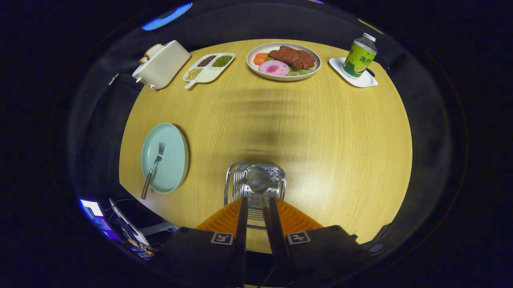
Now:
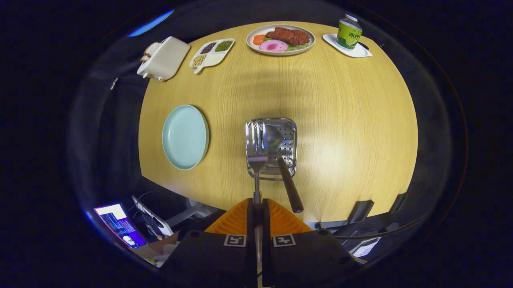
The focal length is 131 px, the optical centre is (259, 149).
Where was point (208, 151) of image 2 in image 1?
[186, 179]
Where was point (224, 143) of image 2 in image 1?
[203, 174]
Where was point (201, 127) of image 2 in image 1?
[181, 152]
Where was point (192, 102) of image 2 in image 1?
[177, 121]
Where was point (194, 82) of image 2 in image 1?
[184, 98]
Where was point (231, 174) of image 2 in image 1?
[207, 208]
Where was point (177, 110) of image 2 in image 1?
[160, 127]
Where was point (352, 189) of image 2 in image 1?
hidden
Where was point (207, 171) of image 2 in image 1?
[183, 199]
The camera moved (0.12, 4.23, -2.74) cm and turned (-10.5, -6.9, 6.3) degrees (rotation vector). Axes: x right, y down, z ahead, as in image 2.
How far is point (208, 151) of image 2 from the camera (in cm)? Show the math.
In image 1: (186, 179)
Lens distortion: too large to triangulate
Depth ≈ 34.2 cm
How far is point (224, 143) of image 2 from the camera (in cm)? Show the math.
In image 1: (203, 174)
Lens distortion: too large to triangulate
Depth ≈ 32.5 cm
